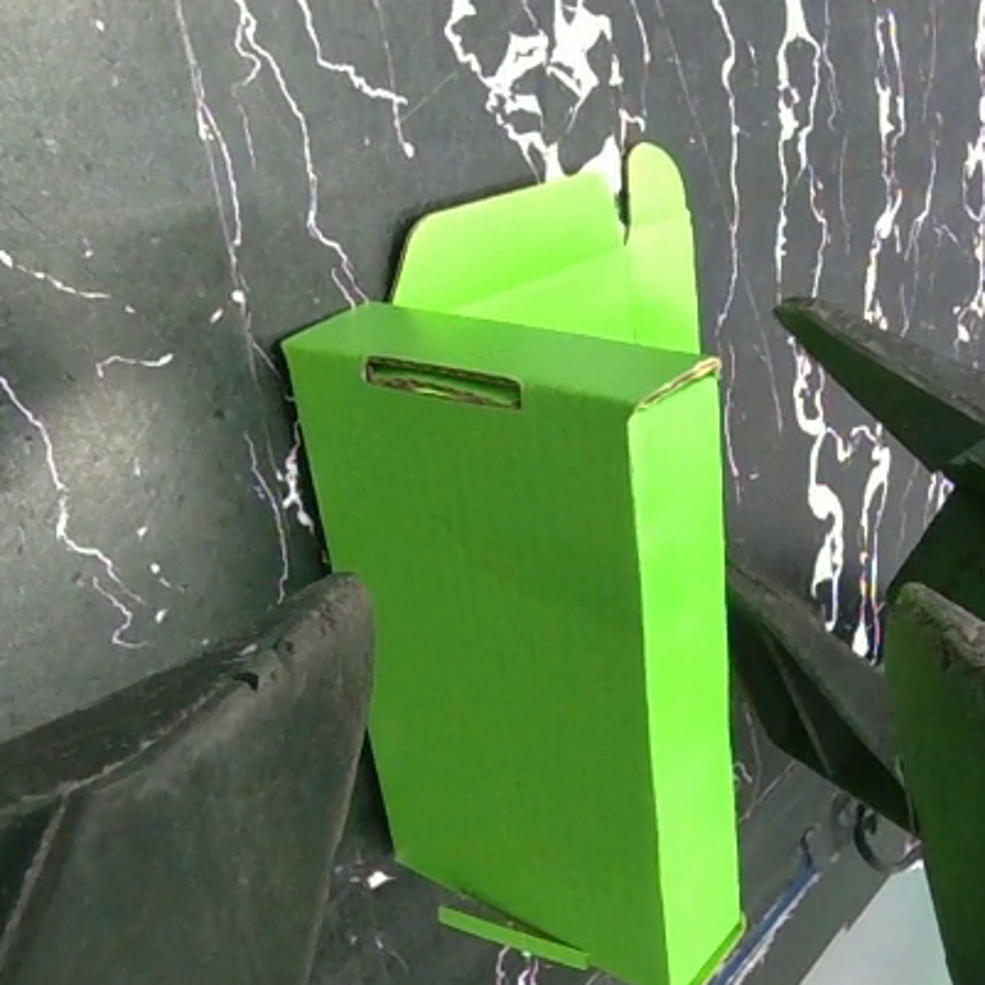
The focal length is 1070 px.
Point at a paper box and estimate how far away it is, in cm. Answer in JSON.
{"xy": [504, 396], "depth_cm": 17.2}
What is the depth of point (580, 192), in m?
0.255
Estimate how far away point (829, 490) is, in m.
0.395
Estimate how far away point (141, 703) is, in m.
0.094
